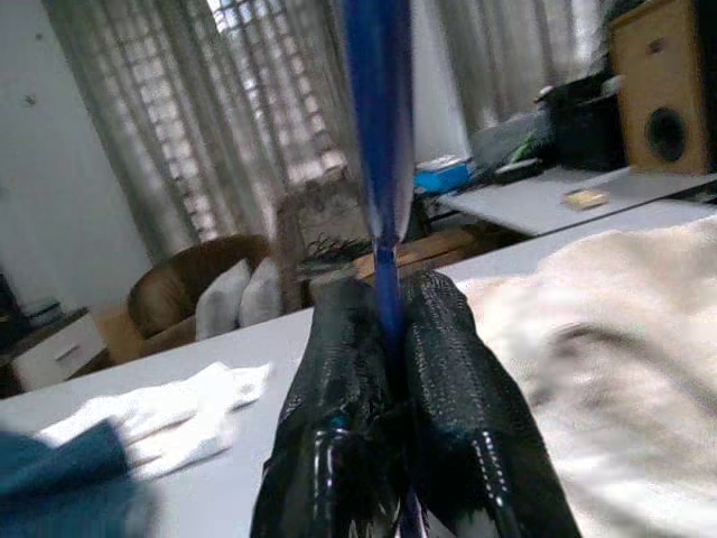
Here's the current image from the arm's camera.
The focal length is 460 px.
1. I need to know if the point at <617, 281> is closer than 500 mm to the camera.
Yes
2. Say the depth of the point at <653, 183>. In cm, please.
87.6 cm
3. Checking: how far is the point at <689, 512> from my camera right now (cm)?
20.7 cm
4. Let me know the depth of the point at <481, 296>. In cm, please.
43.6 cm
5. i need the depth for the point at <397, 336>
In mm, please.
77 mm
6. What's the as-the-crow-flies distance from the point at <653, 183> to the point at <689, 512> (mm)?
834 mm
